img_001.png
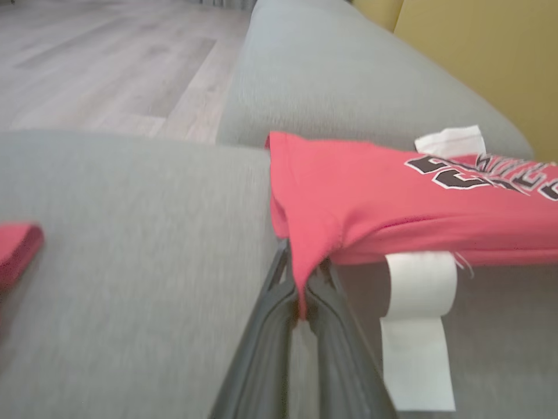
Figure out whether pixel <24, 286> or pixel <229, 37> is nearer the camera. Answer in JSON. {"answer": "pixel <24, 286>"}
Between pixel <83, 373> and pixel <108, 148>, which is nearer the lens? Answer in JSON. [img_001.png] {"answer": "pixel <83, 373>"}
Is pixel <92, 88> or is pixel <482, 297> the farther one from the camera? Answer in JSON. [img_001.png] {"answer": "pixel <92, 88>"}
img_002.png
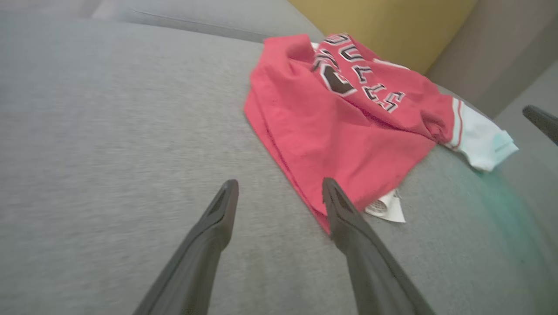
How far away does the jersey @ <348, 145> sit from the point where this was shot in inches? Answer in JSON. {"answer_in": 7.2}
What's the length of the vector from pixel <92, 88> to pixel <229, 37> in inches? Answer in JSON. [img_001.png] {"answer_in": 48.4}
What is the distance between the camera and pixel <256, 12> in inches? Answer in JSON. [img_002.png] {"answer_in": 21.0}
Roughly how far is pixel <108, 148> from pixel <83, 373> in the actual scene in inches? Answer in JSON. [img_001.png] {"answer_in": 7.4}
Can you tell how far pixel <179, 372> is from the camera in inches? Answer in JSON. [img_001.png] {"answer_in": 4.4}
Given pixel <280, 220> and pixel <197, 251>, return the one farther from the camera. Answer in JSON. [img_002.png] {"answer": "pixel <280, 220>"}
